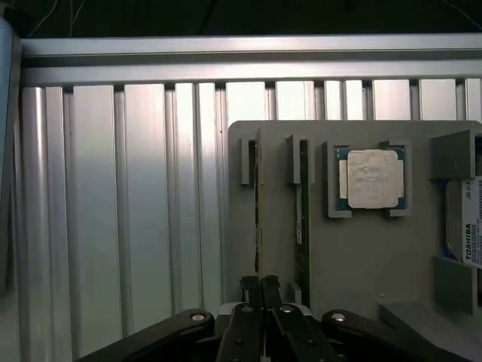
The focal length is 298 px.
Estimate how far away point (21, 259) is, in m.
0.23
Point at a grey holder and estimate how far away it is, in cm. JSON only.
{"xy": [362, 257], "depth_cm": 23.1}
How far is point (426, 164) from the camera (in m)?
0.23
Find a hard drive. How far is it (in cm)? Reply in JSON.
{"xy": [468, 229], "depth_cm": 20.5}
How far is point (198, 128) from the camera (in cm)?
23.6
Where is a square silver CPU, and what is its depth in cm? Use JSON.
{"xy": [372, 179], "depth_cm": 21.8}
